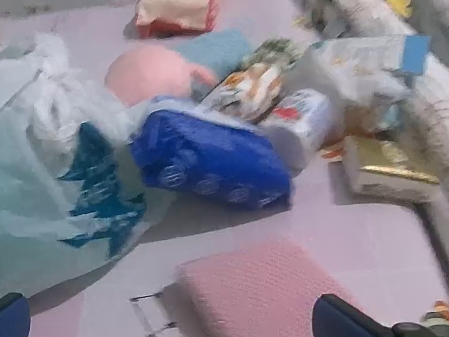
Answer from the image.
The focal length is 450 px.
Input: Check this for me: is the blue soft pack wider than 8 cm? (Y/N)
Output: N
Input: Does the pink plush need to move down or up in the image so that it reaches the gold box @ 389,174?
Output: down
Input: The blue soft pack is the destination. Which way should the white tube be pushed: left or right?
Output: left
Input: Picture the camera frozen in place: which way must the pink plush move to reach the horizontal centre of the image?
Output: right
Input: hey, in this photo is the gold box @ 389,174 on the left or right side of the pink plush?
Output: right
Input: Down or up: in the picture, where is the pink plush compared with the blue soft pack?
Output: up
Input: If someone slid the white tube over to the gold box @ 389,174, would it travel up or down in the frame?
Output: down
